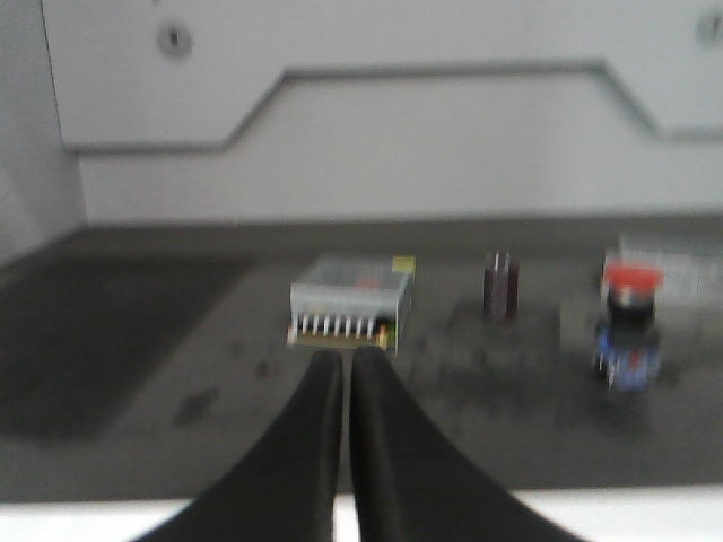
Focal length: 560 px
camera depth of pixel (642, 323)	0.388 m
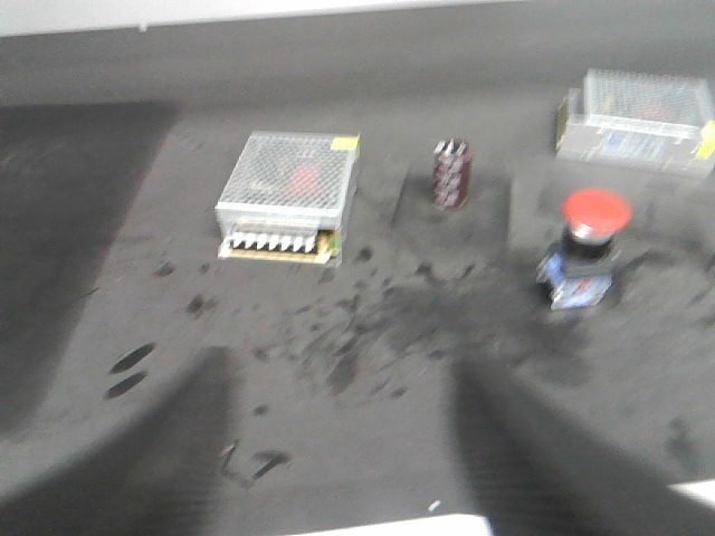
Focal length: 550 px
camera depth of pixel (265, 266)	0.427 m
